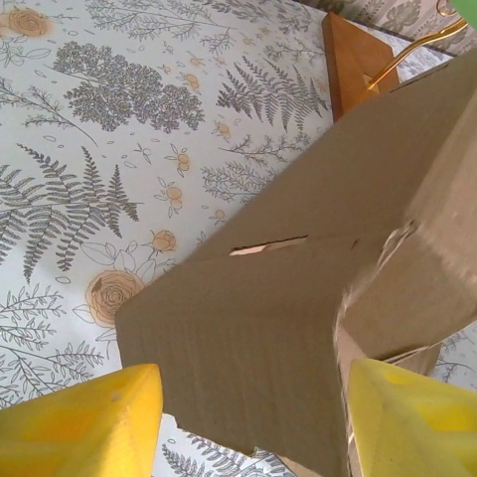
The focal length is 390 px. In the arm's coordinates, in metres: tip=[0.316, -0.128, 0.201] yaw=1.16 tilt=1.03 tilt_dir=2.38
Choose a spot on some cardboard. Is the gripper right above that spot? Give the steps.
Cardboard: at (392, 211)
Where the gripper would land: (111, 419)
Gap right in the picture ≈ 0.064 m
Gap up in the picture ≈ 0.067 m
Picture right, in the arm's axes = (cos(yaw), sin(yaw)) = (cos(1.16), sin(1.16)) = (0.399, 0.917)
Picture up, in the arm's axes = (-sin(yaw), cos(yaw)) = (-0.917, 0.399)
Move = gap right * picture right + gap up * picture up = 0.064 * (0.399, 0.917) + 0.067 * (-0.917, 0.399) = (-0.036, 0.085) m
Goal = tip + move = (0.316, -0.128) + (-0.036, 0.085) = (0.280, -0.043) m
Length of the move = sqrt((-0.036)^2 + 0.085^2) = 0.092 m
Lined up (within 0.02 m)? 0.092 >= 0.02, so no
